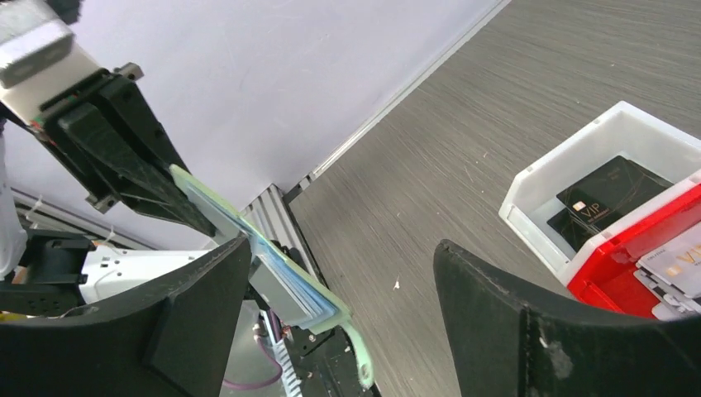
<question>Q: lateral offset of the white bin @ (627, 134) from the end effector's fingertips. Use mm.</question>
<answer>right: 325 mm</answer>
